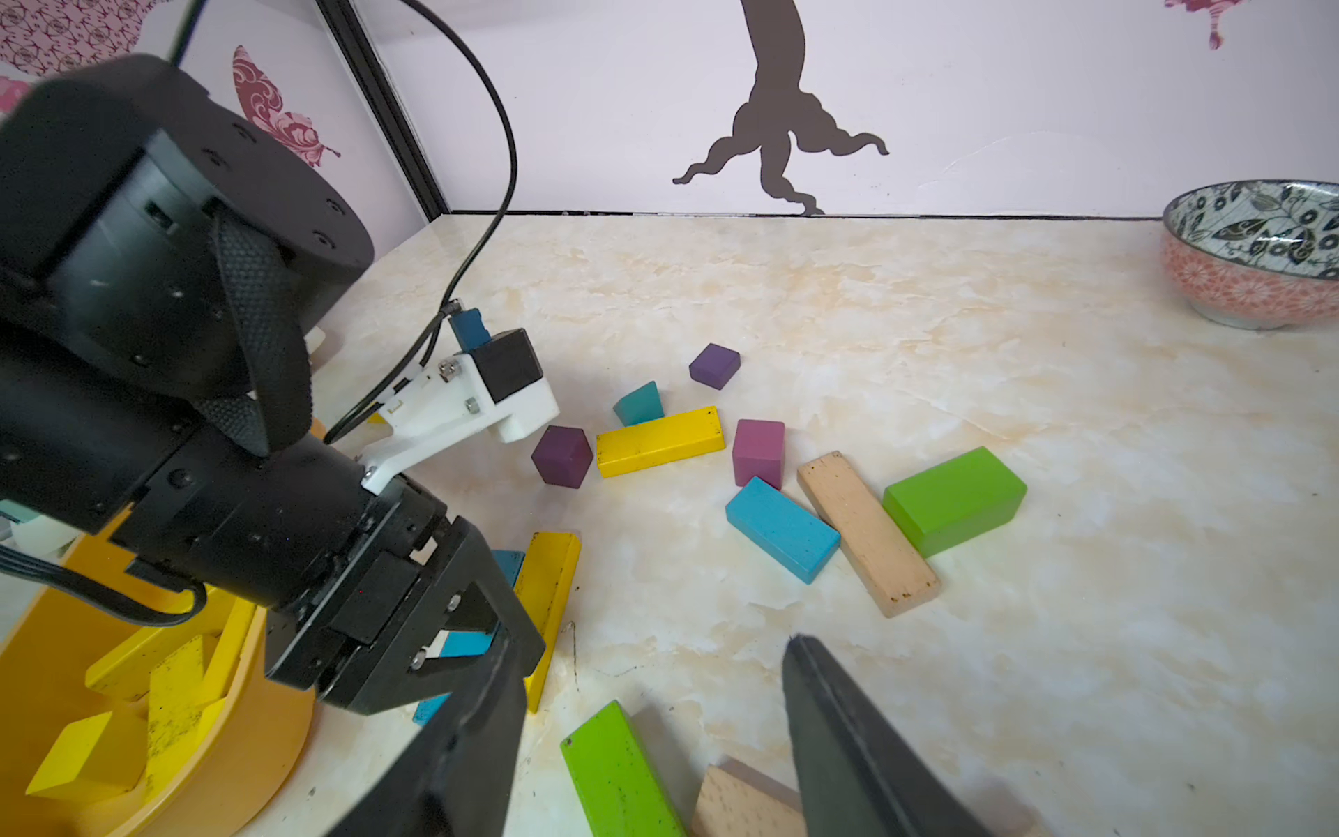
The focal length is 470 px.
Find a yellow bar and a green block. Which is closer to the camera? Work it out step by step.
Yellow bar: at (676, 437), depth: about 33.0 cm
Green block: at (959, 498), depth: about 24.4 cm
Comparison: 24.4 < 33.0
Answer: green block
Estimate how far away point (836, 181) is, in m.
0.54
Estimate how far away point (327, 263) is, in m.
0.14
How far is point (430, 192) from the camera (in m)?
0.79
